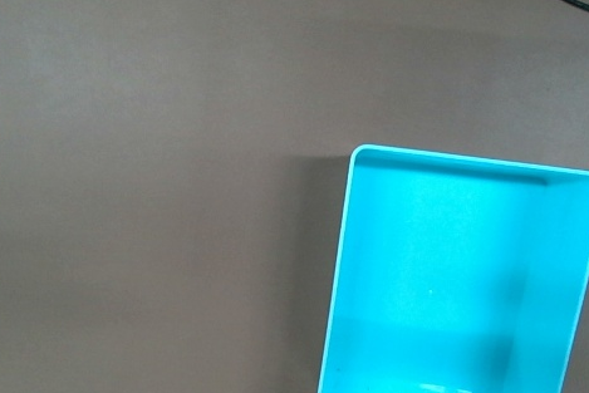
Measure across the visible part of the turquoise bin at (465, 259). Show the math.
True size: about 24.1 cm
Opposite edges: (332, 294), (575, 328)
Size in the image = sqrt((575 - 332)^2 + (328 - 294)^2) = 245 px
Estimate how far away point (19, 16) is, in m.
0.53
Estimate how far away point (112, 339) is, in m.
0.58
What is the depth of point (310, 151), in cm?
53.2
